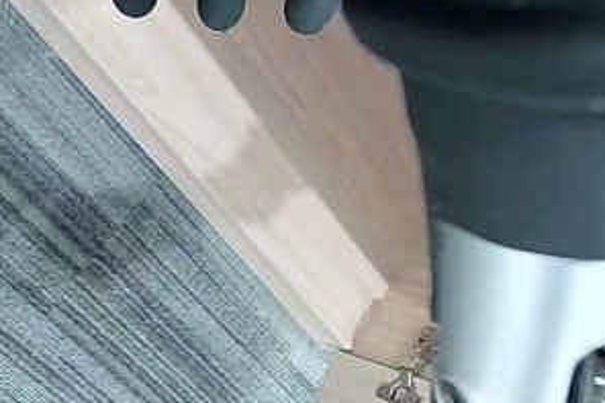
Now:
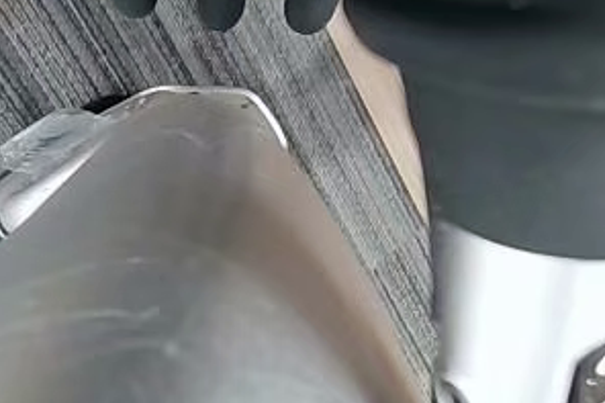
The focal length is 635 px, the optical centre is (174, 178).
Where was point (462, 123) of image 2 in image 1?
on the gripper
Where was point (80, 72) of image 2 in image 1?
out of view
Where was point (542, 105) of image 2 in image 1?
on the gripper
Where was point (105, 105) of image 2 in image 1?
out of view
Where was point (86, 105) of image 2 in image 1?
out of view
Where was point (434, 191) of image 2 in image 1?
on the gripper
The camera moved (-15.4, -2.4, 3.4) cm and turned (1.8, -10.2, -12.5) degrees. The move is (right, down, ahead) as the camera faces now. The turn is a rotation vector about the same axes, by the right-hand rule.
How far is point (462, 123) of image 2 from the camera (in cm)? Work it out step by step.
Same point in image 1: it moves with the camera, so can't triangulate
Estimated depth: about 6.1 cm
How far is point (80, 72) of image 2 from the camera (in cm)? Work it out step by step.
Same point in image 1: out of view, so can't triangulate
Estimated depth: about 52.6 cm
